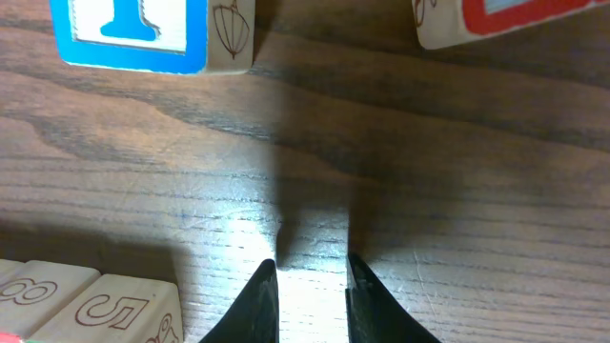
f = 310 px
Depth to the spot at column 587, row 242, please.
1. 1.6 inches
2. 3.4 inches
2. 3.4 inches
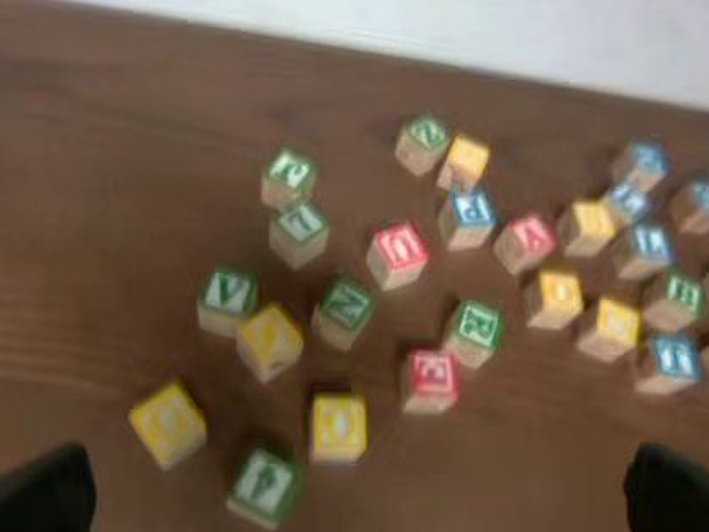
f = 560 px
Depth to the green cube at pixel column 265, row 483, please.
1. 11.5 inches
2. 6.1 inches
1. 11.5 inches
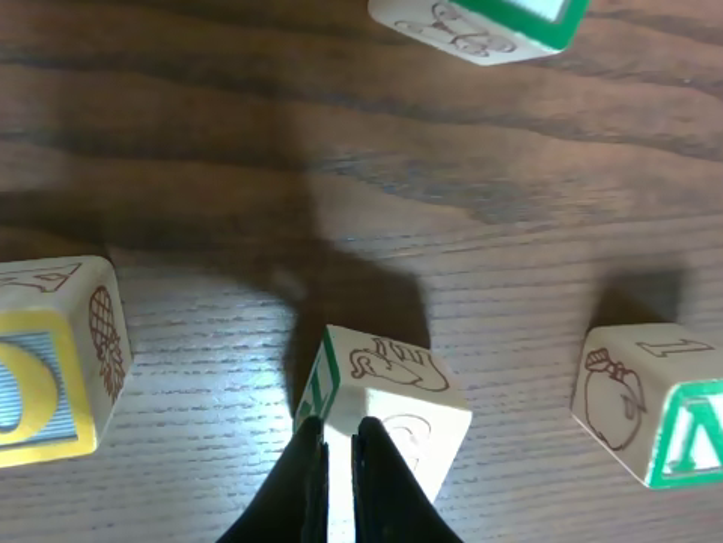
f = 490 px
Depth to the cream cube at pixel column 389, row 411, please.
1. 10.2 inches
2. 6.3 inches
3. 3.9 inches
3. 3.9 inches
